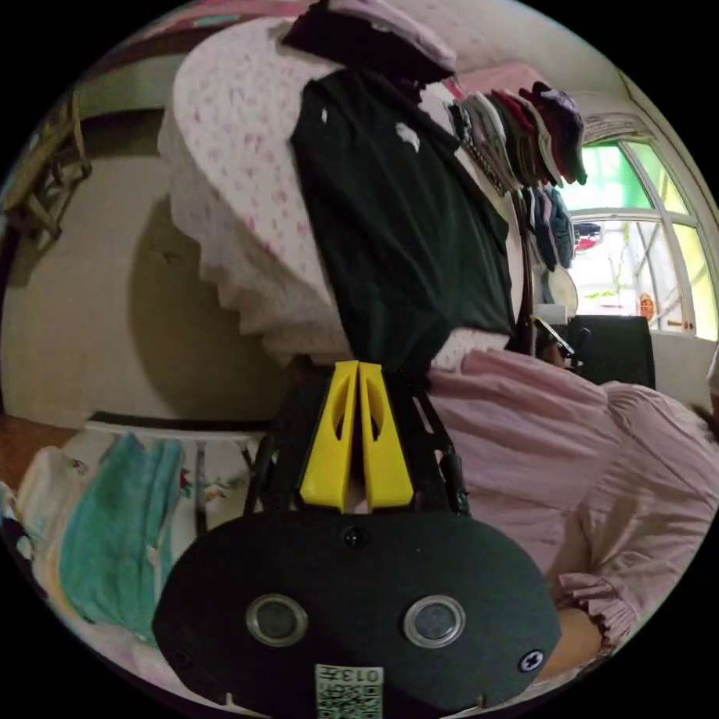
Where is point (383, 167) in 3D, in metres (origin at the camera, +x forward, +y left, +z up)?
(0.272, -0.037, 0.305)

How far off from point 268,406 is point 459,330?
861 mm

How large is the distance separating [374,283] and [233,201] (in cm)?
19.1

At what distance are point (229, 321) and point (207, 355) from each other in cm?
16.8

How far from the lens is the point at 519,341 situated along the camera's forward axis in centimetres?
83.0

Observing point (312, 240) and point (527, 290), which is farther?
point (527, 290)

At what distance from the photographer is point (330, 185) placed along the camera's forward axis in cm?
21.6

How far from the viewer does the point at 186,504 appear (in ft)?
0.904

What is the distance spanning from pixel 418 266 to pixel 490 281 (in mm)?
339

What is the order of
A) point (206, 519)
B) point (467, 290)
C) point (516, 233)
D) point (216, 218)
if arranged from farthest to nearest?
point (516, 233) > point (467, 290) > point (206, 519) > point (216, 218)

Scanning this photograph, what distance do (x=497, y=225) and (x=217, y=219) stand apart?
28.52 inches

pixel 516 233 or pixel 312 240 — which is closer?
pixel 312 240

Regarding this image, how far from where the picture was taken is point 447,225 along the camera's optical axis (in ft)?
1.234

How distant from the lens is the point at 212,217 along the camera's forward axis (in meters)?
0.191

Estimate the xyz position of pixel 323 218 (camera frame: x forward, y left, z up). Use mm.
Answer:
(225, 42, 164)

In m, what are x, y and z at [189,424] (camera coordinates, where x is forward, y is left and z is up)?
(0.737, 0.714, -0.268)

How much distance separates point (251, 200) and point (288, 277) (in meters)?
0.095

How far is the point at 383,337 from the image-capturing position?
0.946 feet

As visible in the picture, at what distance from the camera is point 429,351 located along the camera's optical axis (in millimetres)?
344

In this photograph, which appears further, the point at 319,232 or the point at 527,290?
the point at 527,290

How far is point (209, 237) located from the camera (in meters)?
0.237

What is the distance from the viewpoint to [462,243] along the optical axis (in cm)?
41.6

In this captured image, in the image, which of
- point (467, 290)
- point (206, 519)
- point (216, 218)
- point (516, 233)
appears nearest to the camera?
point (216, 218)
